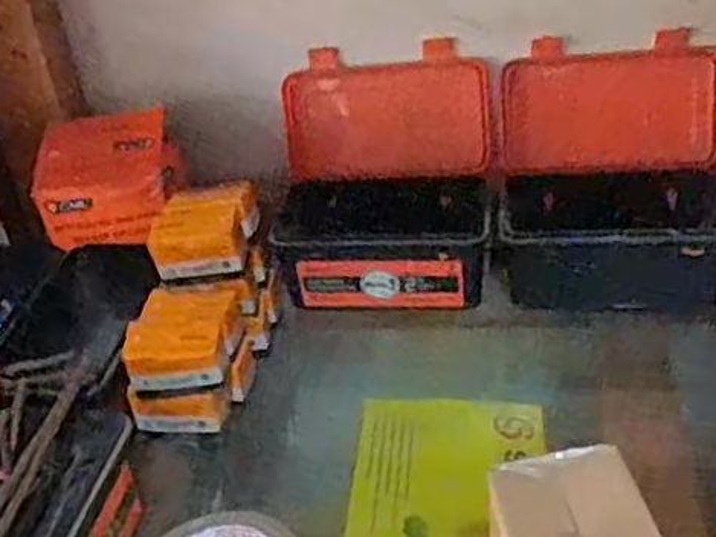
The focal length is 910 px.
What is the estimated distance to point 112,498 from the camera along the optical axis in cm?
44.4

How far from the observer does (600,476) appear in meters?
0.393

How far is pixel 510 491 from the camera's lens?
39.5 centimetres

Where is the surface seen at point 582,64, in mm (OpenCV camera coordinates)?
(150, -136, 602)

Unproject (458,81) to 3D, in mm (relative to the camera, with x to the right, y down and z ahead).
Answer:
(68, -127, 615)

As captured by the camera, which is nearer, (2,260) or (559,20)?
(559,20)

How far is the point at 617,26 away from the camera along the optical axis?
59.1 centimetres

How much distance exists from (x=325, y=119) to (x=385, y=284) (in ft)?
0.426

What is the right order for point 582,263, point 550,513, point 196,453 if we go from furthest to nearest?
1. point 582,263
2. point 196,453
3. point 550,513

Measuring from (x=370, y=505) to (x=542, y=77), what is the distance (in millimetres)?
326

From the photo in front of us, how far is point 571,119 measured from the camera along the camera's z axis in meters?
0.612

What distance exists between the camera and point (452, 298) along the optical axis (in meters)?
0.596

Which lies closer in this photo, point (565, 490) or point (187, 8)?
point (565, 490)

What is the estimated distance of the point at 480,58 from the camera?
0.607 m

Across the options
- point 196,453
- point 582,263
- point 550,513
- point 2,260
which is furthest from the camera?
point 2,260

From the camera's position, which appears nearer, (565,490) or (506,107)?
(565,490)

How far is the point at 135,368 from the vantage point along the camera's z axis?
499mm

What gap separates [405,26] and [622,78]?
14.8 cm

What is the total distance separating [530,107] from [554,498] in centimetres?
30.8

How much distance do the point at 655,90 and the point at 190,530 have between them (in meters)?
0.401

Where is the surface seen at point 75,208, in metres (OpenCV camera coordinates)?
(-0.186, -0.040, 0.600)

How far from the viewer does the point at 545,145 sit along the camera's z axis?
24.36 inches

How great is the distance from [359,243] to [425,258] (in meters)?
0.045
